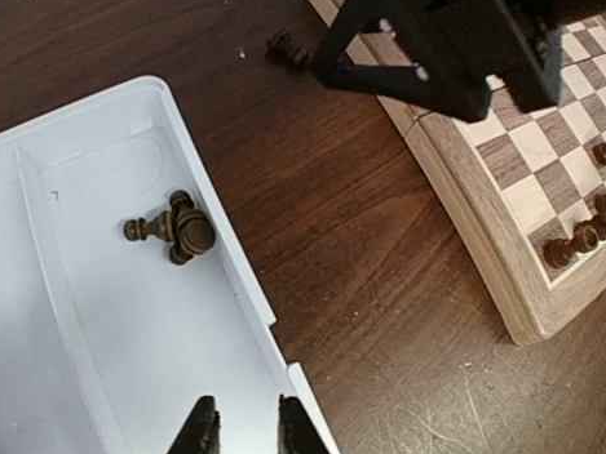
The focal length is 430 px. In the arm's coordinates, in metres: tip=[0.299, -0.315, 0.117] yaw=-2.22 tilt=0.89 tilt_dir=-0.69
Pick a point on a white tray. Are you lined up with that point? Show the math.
White tray: at (17, 346)
Where the gripper would land if lowered vertically: (236, 404)
Gap right in the picture ≈ -0.109 m
Gap up in the picture ≈ 0.020 m
Picture right, in the arm's axes = (cos(yaw), sin(yaw)) = (cos(-2.22), sin(-2.22)) = (-0.605, -0.797)
Picture up, in the arm's axes = (-sin(yaw), cos(yaw)) = (0.797, -0.605)
Move = gap right × picture right + gap up × picture up = -0.109 × (-0.605, -0.797) + 0.020 × (0.797, -0.605) = (0.082, 0.075) m
Target = tip + move = (0.299, -0.315) + (0.082, 0.075) = (0.381, -0.240) m
Distance to move = √(0.082² + 0.075²) = 0.111 m
Lined up (within 0.02 m)? 0.111 ≥ 0.02, so no
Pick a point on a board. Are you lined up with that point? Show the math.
Board: at (516, 177)
Where the gripper would land if lowered vertically: (236, 404)
Gap right in the picture ≈ 0.158 m
Gap up in the picture ≈ 0.113 m
Picture right, in the arm's axes = (cos(yaw), sin(yaw)) = (cos(-2.22), sin(-2.22)) = (-0.605, -0.797)
Picture up, in the arm's axes = (-sin(yaw), cos(yaw)) = (0.797, -0.605)
Move = gap right × picture right + gap up × picture up = 0.158 × (-0.605, -0.797) + 0.113 × (0.797, -0.605) = (-0.006, -0.194) m
Target = tip + move = (0.299, -0.315) + (-0.006, -0.194) = (0.293, -0.509) m
Distance to move = √((-0.006)² + (-0.194)²) = 0.194 m
Lined up (within 0.02 m)? 0.194 ≥ 0.02, so no
